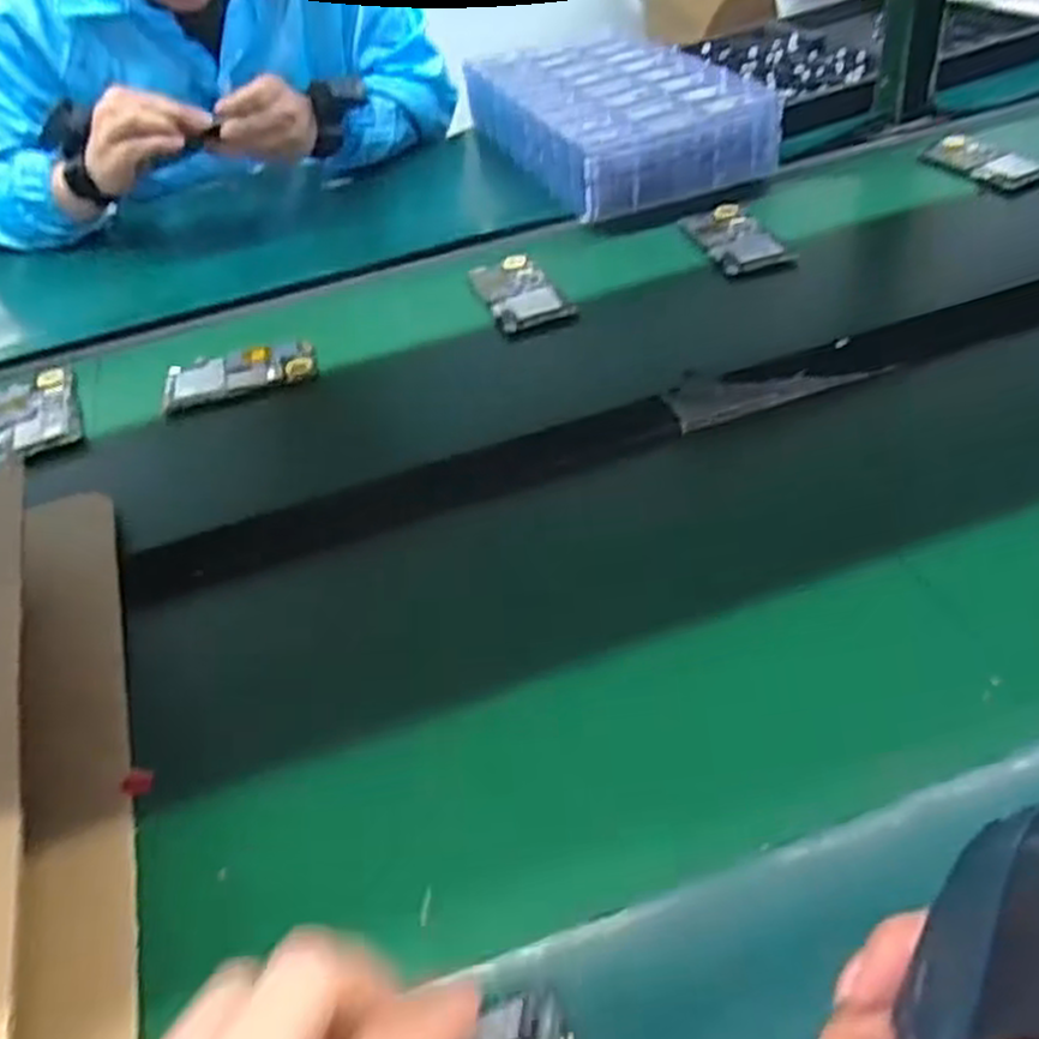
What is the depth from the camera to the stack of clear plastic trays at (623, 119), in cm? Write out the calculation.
Edges: (479, 133), (780, 96)
Physical span across the line of sight ≈ 33.6 cm
Span in the image = √((780 − 479)² + (133 − 96)²) = 303 px
Focal length ≈ 930 px
Depth = focal length × physical span / span in the image = 930 × 33.6 / 303 = 103.1 cm
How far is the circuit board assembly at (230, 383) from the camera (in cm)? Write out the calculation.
Edges: (163, 392), (316, 355)
Physical span across the line of sight ≈ 13.1 cm
Span in the image = √((316 − 163)² + (392 − 355)²) = 157 px
Depth = focal length × physical span / span in the image = 930 × 13.1 / 157 = 77.6 cm
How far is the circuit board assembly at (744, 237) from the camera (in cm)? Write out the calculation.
Edges: (680, 221), (794, 261)
Physical span across the line of sight ≈ 11.1 cm
Span in the image = √((794 − 680)² + (261 − 221)²) = 121 px
Depth = focal length × physical span / span in the image = 930 × 11.1 / 121 = 85.3 cm
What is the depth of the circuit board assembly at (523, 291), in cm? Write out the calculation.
Edges: (499, 332), (575, 305)
Physical span across the line of sight ≈ 7.1 cm
Span in the image = √((575 − 499)² + (332 − 305)²) = 81 px
Depth = focal length × physical span / span in the image = 930 × 7.1 / 81 = 81.5 cm
